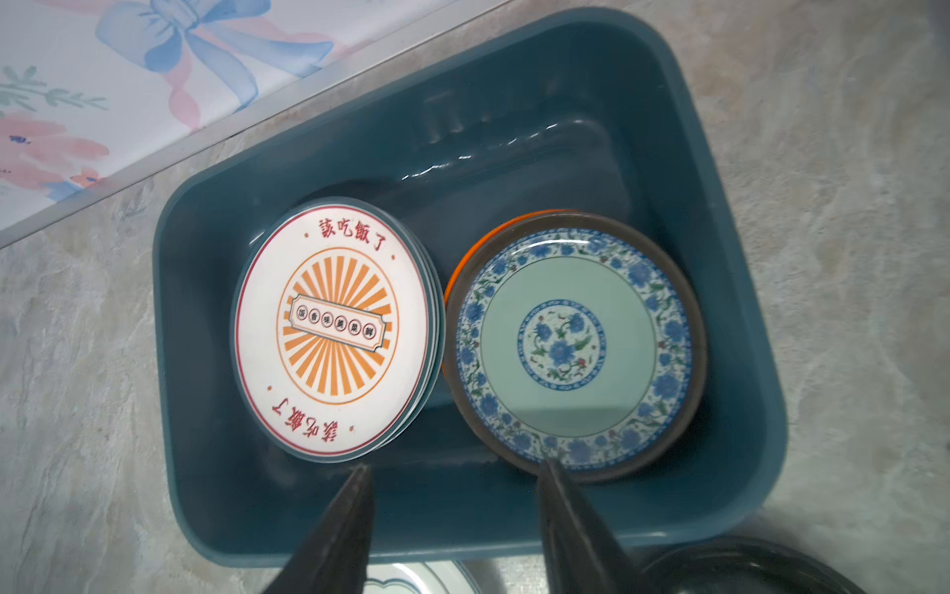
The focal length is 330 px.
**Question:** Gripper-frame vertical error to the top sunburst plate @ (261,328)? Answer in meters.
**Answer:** It's 0.055 m down in the gripper's frame.

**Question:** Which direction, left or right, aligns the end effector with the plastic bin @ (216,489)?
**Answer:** The plastic bin? left.

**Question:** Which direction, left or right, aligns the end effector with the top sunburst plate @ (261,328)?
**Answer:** The top sunburst plate @ (261,328)? left.

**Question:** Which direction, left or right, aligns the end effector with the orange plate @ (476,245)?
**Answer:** The orange plate @ (476,245)? right.

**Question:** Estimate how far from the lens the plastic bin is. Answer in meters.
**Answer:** Looks like 0.244 m.

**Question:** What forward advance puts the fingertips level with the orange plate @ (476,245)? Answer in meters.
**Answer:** About 0.158 m, forward only.

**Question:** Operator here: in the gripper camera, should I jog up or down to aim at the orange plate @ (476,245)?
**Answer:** Should be up.

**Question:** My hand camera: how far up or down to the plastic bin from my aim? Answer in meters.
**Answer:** That's 0.139 m down, gripper frame.

